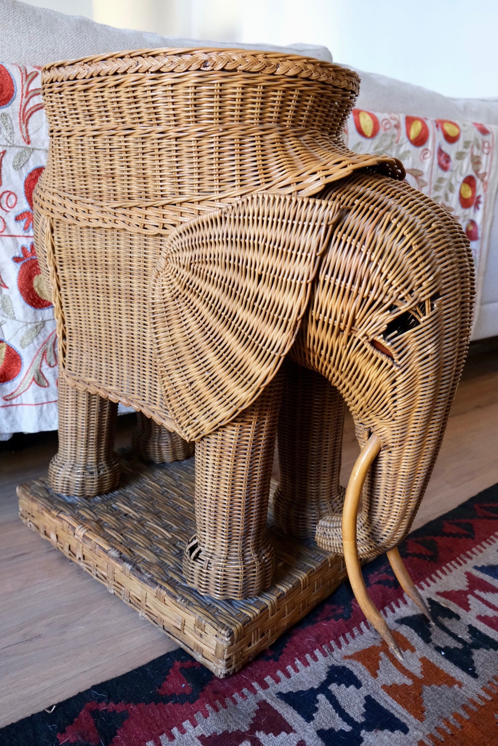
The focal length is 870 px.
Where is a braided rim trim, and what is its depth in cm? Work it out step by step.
Location: (201, 64)
Opposite edges: (44, 66), (358, 75)
Span in pixels = sqrt((358 - 44)**2 + (75 - 66)**2) = 314 px
True span ~ 29.8 cm
Distance = focal length * true span / span in pixels = 870 * 29.8 / 314 = 82.6 cm
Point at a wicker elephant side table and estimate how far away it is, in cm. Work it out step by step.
Location: (238, 340)
Opposite edges: (211, 49), (260, 649)
Span in pixels = sqrt((260 - 211)**2 + (649 - 49)**2) = 602 px
True span ~ 61.1 cm
Distance = focal length * true span / span in pixels = 870 * 61.1 / 602 = 88.3 cm
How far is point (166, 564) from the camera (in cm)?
102.2
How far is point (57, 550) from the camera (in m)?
1.14
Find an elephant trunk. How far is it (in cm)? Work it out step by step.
Location: (390, 347)
Opposite edges: (378, 552), (398, 186)
Span in pixels = sqrt((398 - 378)**2 + (552 - 186)**2) = 367 px
True span ~ 33.9 cm
Distance = focal length * true span / span in pixels = 870 * 33.9 / 367 = 80.4 cm
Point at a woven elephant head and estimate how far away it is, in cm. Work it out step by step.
Location: (329, 328)
Opposite edges: (266, 194), (398, 543)
Span in pixels = sqrt((398 - 266)**2 + (543 - 194)**2) = 373 px
True span ~ 35.2 cm
Distance = focal length * true span / span in pixels = 870 * 35.2 / 373 = 82.1 cm
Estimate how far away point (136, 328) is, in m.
0.97
